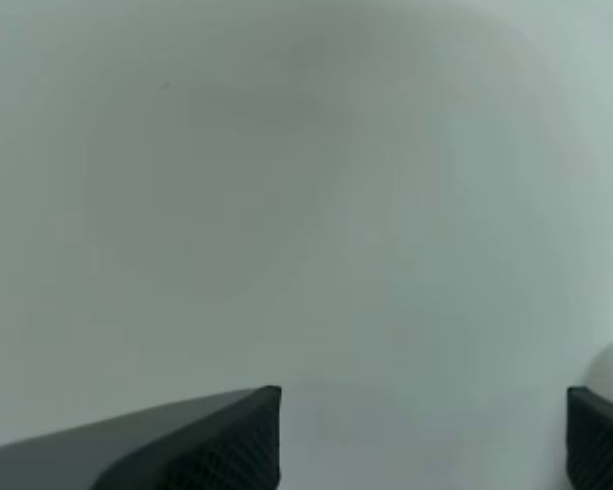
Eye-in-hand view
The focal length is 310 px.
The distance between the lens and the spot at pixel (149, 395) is 124 mm.
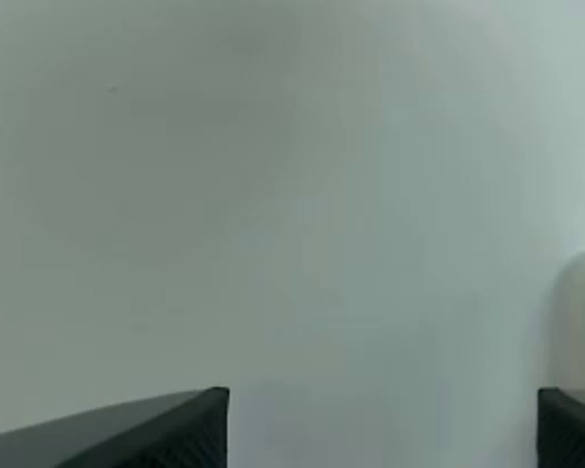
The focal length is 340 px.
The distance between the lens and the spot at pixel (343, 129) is 156 mm.
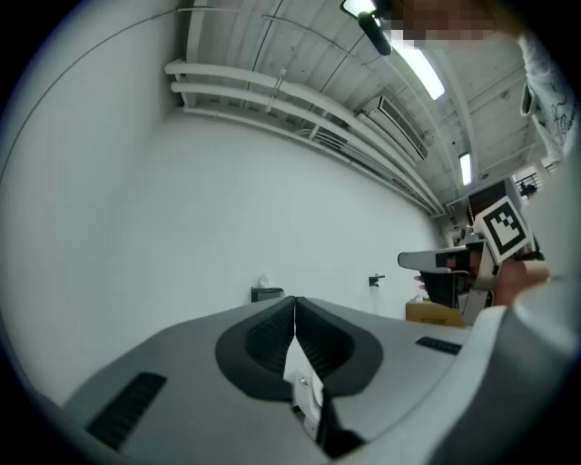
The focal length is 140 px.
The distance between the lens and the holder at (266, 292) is 714 mm.
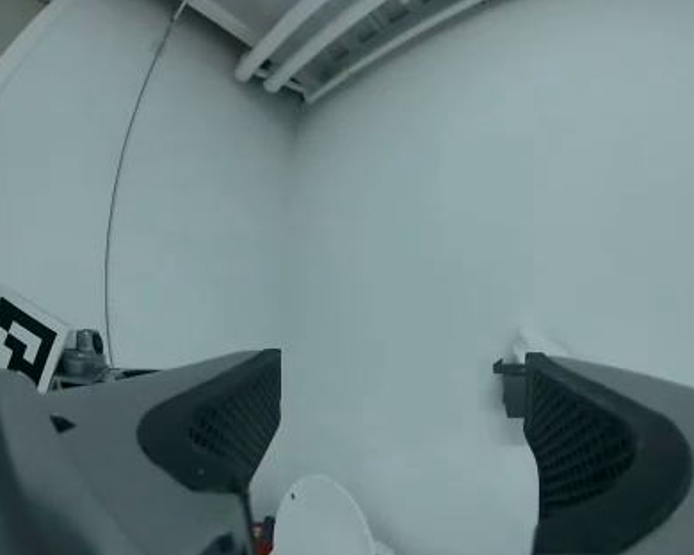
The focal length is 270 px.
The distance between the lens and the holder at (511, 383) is 525 mm.
